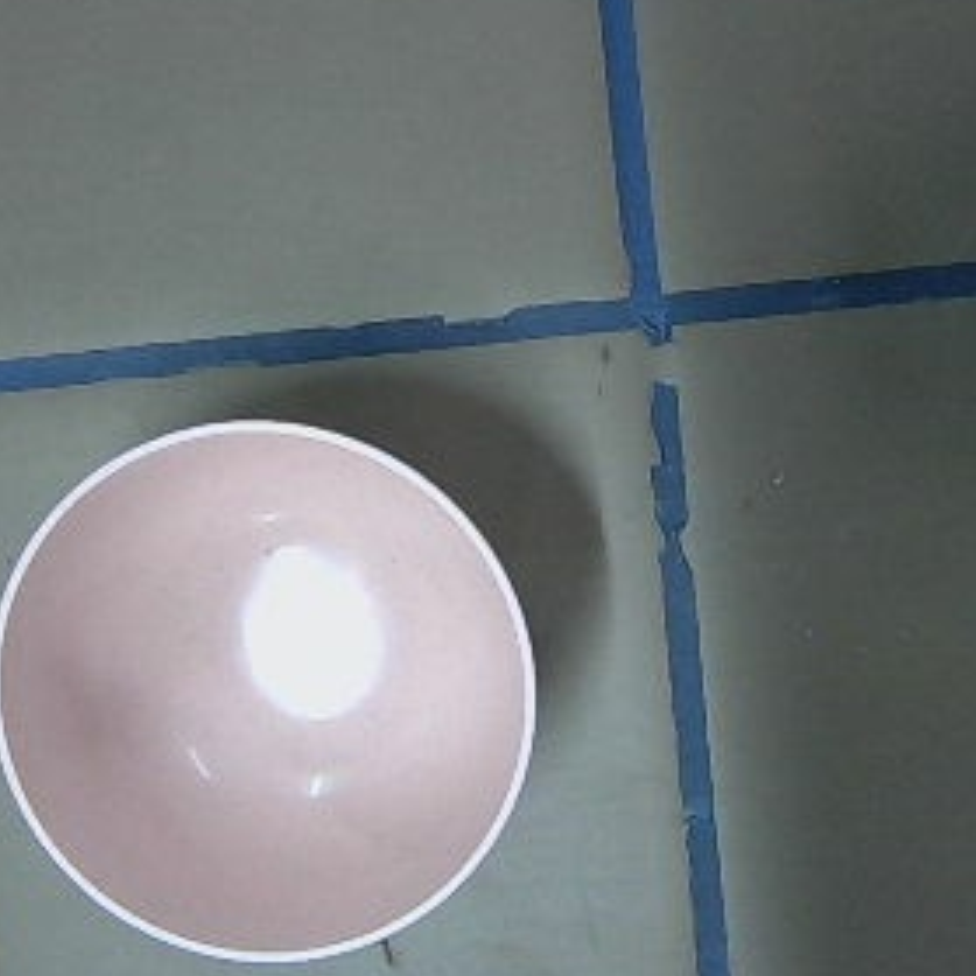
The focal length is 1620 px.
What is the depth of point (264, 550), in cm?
49.7
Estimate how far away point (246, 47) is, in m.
0.487
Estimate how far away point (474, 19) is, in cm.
48.2
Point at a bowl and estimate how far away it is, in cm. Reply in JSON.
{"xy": [264, 652], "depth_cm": 50.1}
